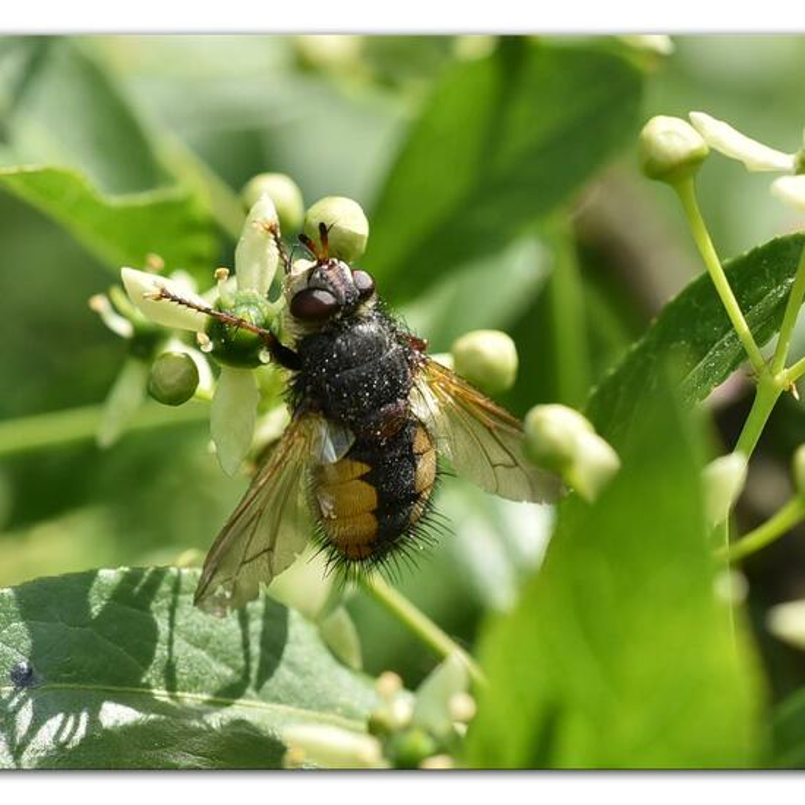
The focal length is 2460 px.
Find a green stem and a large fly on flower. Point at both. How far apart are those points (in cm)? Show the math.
Green stem: at (717, 272), depth ≈ 9.4 cm
Large fly on flower: at (356, 435), depth ≈ 9.7 cm
Offset in the image plane ≈ 1.5 cm
Depth offset = 9.7 − 9.4 = 0.3 cm
Distance = √(offset in the image plane² + depth offset²) = √(1.5² + 0.3²) = 1.5 cm
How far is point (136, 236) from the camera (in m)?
0.115
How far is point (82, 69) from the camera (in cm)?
12.8
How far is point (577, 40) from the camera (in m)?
0.121
